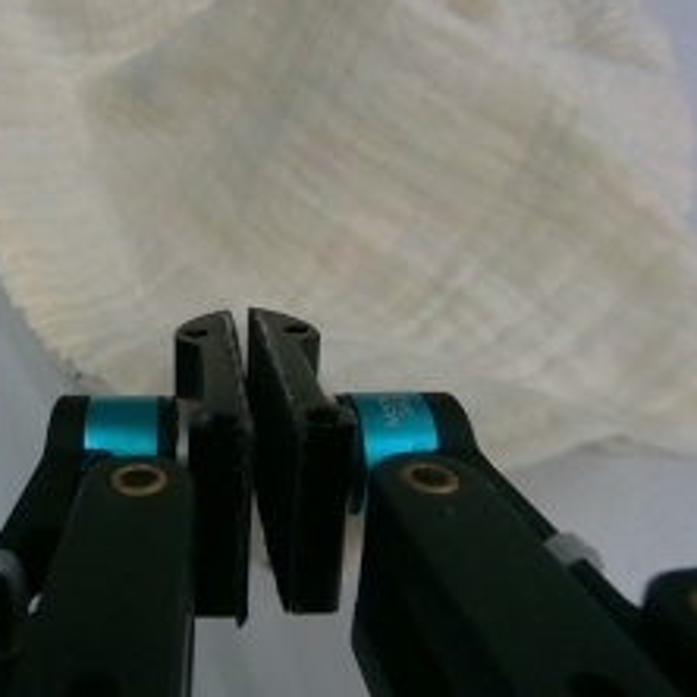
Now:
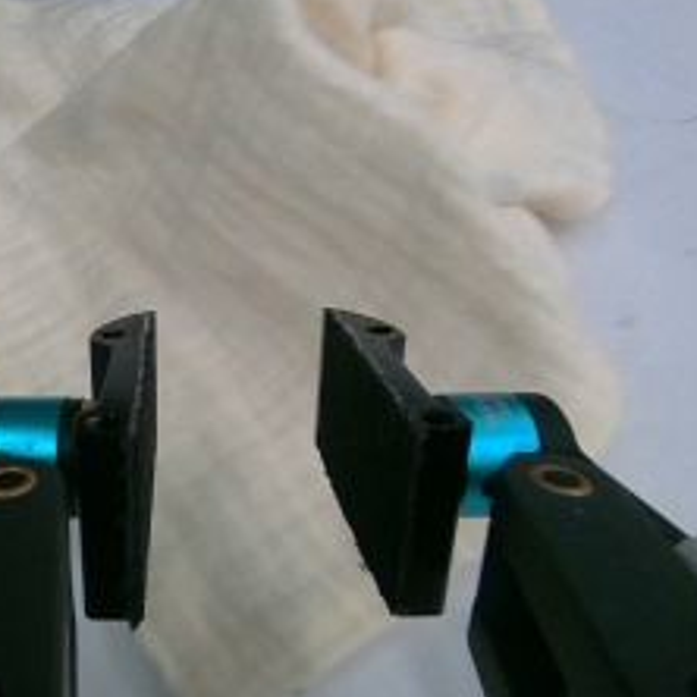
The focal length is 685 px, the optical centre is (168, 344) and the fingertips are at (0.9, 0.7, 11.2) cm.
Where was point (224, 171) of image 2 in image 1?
[306, 128]
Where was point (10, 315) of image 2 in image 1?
[69, 282]
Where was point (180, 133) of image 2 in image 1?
[256, 92]
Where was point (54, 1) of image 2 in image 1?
out of view
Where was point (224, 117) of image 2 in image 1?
[310, 69]
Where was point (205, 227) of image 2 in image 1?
[281, 190]
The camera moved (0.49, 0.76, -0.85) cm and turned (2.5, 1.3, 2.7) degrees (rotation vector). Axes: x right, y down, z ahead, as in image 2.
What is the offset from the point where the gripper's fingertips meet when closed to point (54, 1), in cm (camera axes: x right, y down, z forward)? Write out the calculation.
Match in image 1: out of view, so can't triangulate
Estimated depth ≈ 28.1 cm
Right of the camera = (x - centre x) · depth / focal length = (54 - 168) · 28.1 / 685 = -4.7 cm
Down from the camera = (y - centre y) · depth / focal length = (1 - 344) · 28.1 / 685 = -14.1 cm
From the fingertips = (right, down, depth) - fingertips = (-4.7, -14.1, 28.1) - (0.9, 0.7, 11.2) = (-5.6, -14.8, 16.9) cm
Between the fingers? no
